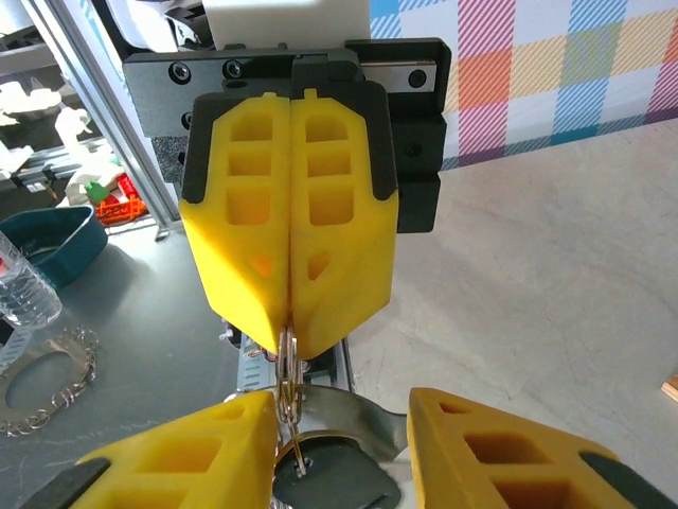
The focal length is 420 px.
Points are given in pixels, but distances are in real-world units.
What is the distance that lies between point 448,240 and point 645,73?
48.8cm

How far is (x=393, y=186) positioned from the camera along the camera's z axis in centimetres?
9.6

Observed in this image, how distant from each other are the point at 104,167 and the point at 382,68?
0.961 m

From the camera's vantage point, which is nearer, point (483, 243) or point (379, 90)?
point (379, 90)

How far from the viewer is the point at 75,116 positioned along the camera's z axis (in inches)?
40.30

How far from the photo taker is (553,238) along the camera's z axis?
0.557 m

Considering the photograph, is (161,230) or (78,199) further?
(78,199)

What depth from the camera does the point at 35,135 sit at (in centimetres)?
112.3

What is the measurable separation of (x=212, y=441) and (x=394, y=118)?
0.379 feet

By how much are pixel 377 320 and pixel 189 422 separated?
45.0 cm

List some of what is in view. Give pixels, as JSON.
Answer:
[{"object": "keyring", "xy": [286, 355]}, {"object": "keys", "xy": [331, 481]}]

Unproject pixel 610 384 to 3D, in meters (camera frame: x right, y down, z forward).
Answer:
(0.269, 0.125, 0.400)

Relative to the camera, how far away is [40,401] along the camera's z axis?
52.3cm

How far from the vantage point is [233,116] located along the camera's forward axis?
0.351ft

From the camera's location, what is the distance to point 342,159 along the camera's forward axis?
102 millimetres

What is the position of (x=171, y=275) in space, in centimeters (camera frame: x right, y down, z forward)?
(-26.0, 3.1, 66.3)

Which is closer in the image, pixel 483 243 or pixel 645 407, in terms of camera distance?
pixel 645 407

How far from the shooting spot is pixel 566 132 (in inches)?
30.29
